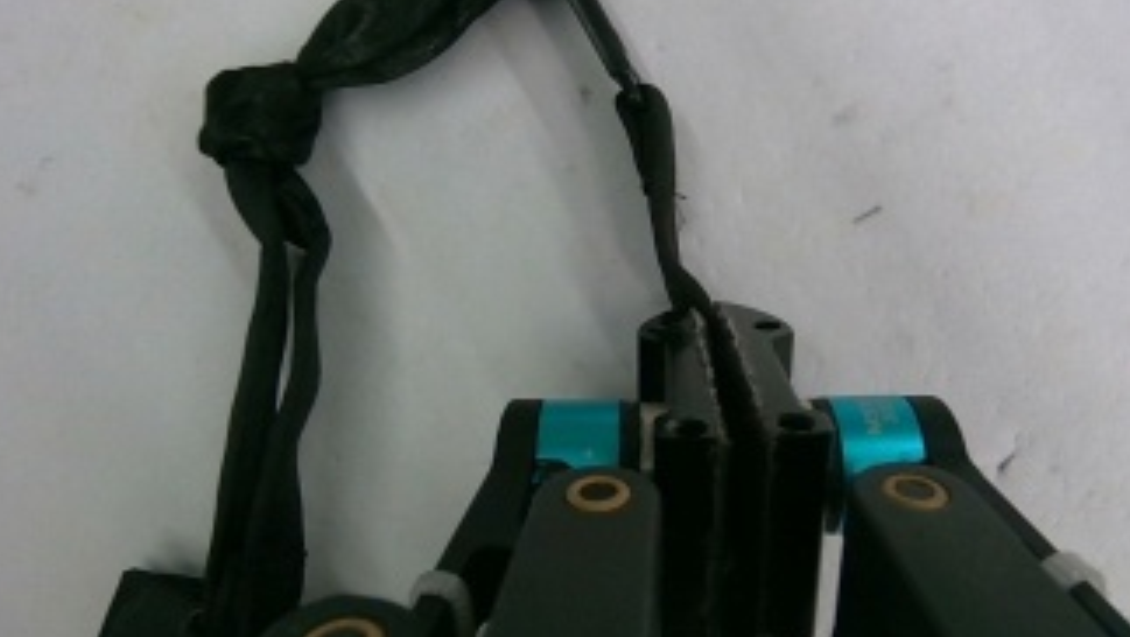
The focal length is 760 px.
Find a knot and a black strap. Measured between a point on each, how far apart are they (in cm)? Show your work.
Knot: pixel (260, 124), depth ≈ 11.0 cm
Black strap: pixel (397, 19), depth ≈ 11.2 cm
Gap in the image plane ≈ 2.5 cm
Depth gap = 11.2 − 11.0 = 0.2 cm
Total distance = √(gap in the image plane² + depth gap²) = √(2.5² + 0.2²) = 2.5 cm
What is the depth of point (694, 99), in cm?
11.5
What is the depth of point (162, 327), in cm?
11.4
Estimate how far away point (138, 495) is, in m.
0.11
